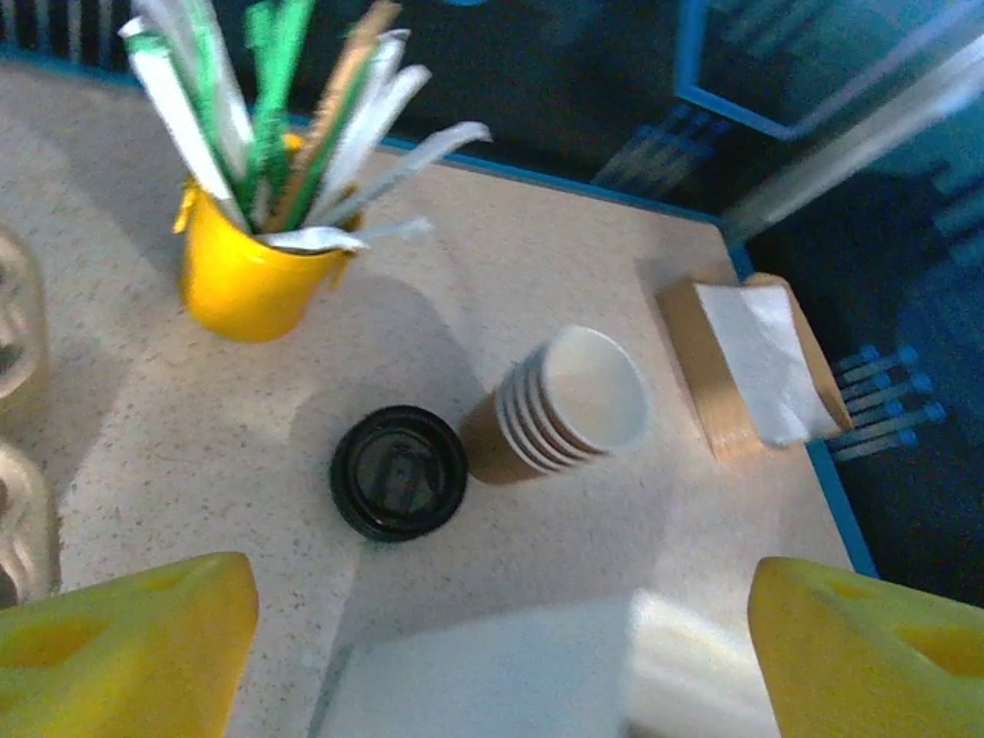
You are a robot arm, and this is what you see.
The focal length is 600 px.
If the gripper drifted off the black lid at pixel [397, 480] and ended up over the yellow cup at pixel [248, 291], which way did it drift, left or right?

left

If this photo were flipped left to right, which half would the yellow cup at pixel [248, 291] appear in, left or right?

right

Scanning this photo from bottom to top, which of the yellow cup at pixel [248, 291] or the black lid at pixel [397, 480] do you reach last?

the yellow cup

